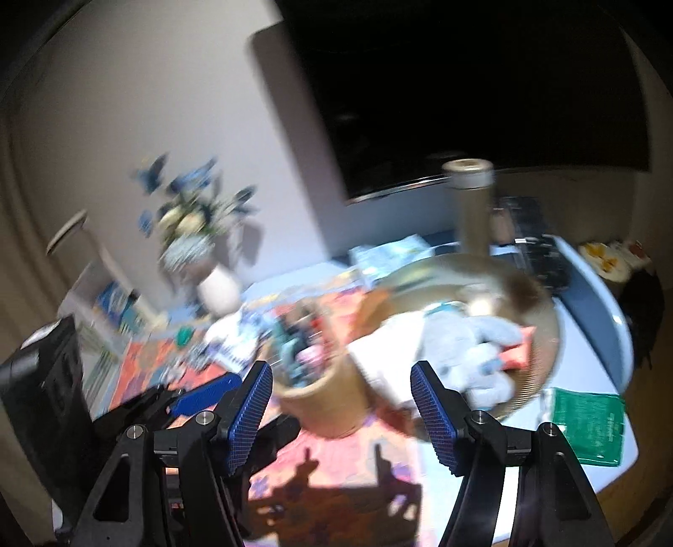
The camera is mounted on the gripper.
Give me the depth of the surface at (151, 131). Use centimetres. 38.1 cm.
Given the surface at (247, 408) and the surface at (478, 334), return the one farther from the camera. The surface at (478, 334).
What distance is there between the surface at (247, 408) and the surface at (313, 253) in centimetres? 55.0 cm.
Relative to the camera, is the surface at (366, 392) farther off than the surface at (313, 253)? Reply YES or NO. NO.
